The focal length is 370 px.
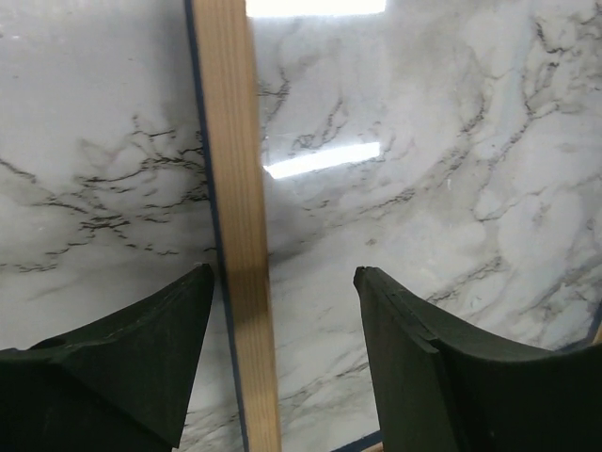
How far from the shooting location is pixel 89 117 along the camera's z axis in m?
0.11

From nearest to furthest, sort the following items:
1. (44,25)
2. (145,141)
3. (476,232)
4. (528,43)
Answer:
(44,25) < (145,141) < (528,43) < (476,232)

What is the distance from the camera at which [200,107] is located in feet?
0.41

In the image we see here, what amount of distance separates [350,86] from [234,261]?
0.08 metres

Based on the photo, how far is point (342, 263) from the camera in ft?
0.59

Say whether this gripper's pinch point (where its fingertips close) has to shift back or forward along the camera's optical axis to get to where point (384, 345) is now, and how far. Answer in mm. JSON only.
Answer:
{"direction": "back", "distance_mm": 38}

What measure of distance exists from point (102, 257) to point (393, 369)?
0.11 metres

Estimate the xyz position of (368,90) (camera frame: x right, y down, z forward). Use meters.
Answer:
(0.026, -0.057, 0.149)

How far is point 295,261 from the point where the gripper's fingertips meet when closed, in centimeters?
2.0

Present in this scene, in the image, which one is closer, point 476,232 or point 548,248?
point 476,232

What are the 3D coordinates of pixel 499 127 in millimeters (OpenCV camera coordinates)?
(100, -53, 186)

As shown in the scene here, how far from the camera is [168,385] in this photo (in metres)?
0.10

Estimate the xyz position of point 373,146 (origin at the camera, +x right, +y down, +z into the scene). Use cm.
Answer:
(3.1, -3.7, 16.1)

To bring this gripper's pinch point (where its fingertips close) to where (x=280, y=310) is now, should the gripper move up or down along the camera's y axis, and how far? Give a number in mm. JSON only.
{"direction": "down", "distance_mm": 19}

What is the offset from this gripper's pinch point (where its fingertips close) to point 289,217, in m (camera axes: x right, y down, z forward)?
(0.000, -0.024, 0.009)

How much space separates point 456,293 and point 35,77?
22.6 centimetres

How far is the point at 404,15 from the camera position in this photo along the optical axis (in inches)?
5.63

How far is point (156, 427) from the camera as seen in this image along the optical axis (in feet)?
0.30

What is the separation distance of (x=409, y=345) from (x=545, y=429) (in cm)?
4.1

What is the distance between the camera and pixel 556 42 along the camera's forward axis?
0.18 meters

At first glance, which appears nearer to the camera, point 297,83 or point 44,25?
point 44,25

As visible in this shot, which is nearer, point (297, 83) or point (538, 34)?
point (297, 83)

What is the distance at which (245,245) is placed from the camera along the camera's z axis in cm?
14.5

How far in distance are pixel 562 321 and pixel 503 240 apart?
135mm

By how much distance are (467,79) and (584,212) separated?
15.4cm

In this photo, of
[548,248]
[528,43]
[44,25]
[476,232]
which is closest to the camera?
[44,25]

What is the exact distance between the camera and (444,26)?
152 millimetres
